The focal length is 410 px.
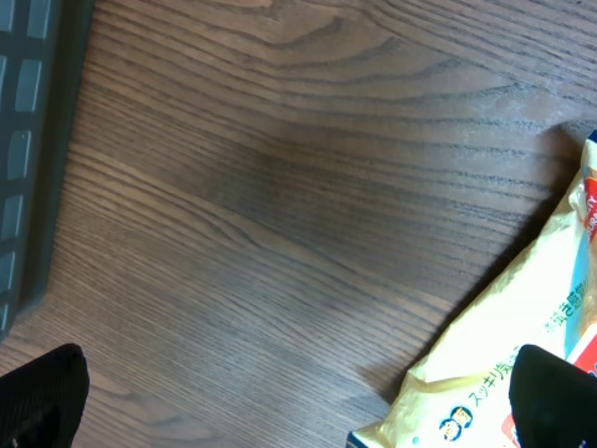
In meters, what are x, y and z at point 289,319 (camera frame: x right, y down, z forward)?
(-0.006, 0.060, 0.255)

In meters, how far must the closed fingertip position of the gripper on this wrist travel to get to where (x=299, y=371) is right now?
0.18

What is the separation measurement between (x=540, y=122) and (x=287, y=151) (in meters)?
0.13

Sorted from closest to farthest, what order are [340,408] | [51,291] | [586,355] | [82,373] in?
[82,373]
[586,355]
[340,408]
[51,291]

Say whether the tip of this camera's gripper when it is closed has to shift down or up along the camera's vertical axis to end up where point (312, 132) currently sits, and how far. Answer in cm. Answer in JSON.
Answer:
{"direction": "up", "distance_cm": 8.5}

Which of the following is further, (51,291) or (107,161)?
(51,291)

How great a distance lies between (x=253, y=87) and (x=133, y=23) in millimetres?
81

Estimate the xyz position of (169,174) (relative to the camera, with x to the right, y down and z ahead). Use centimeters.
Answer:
(-8.0, -3.0, 25.0)

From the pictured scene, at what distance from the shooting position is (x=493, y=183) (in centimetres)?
21.3

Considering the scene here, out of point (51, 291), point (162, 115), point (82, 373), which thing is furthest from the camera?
point (51, 291)

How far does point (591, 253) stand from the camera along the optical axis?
177mm

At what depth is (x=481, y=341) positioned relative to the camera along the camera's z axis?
0.713ft

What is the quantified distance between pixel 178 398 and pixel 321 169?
0.640 ft

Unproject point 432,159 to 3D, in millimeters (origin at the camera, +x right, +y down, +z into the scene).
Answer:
(71, -34, 217)

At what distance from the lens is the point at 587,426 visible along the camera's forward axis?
0.07m

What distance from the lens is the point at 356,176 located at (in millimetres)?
227

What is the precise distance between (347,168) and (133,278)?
16.2 centimetres

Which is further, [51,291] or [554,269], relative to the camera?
[51,291]

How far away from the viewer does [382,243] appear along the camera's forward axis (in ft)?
0.76

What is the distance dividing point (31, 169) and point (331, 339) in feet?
0.66

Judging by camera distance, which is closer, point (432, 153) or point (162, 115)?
point (432, 153)

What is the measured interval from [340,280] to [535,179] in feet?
0.39

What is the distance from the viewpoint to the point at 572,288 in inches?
7.65

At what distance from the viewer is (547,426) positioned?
0.08 meters

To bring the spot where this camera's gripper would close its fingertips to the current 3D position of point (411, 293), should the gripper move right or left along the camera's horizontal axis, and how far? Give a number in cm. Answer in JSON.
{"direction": "right", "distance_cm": 6.8}

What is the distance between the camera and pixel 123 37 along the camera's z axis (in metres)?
0.24

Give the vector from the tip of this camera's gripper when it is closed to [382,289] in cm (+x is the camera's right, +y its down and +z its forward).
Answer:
(5.2, 0.4, 14.4)
